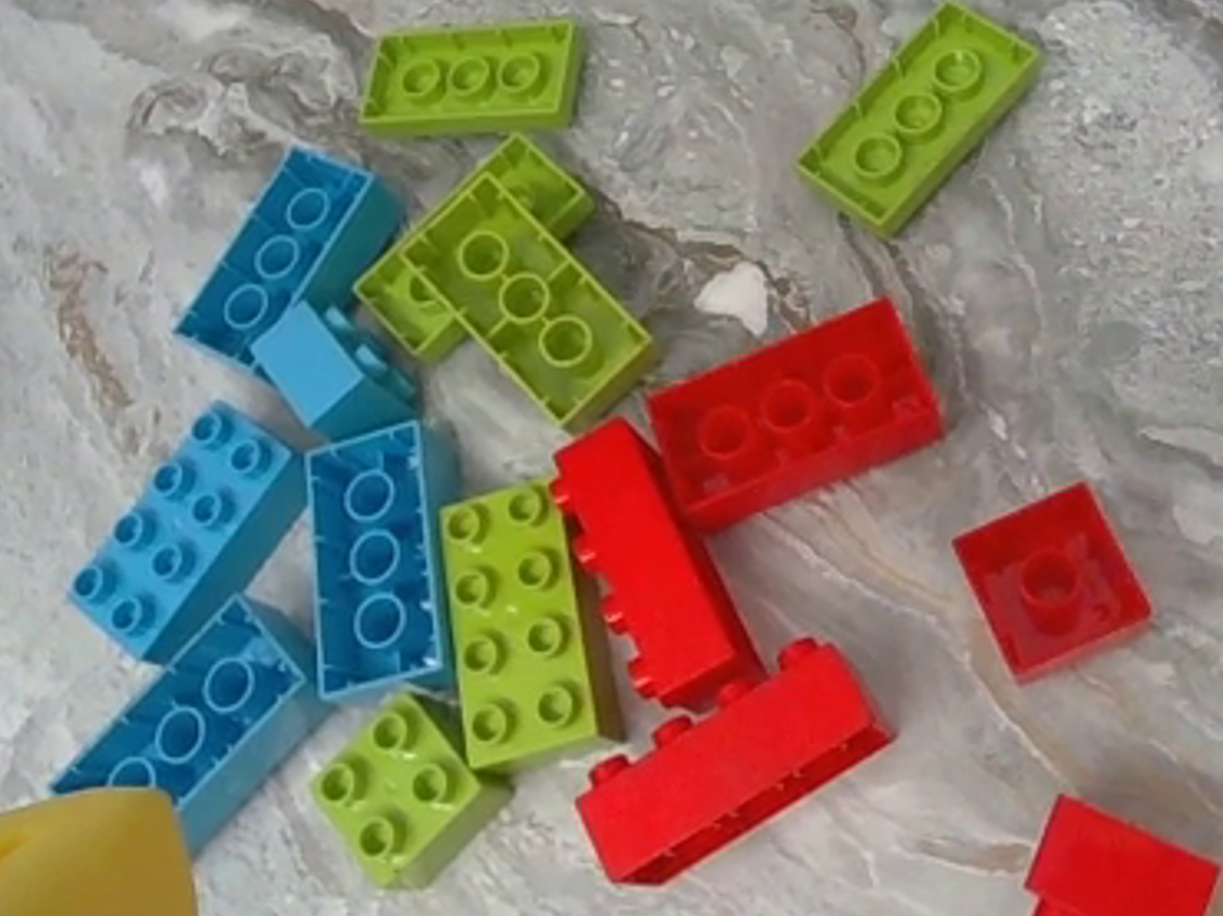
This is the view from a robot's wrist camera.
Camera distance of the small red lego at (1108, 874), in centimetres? Estimated at 24.1 centimetres.
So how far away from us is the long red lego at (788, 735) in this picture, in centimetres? Roughly 26.4 centimetres.
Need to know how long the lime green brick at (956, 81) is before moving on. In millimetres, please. Maybe 64 millimetres.
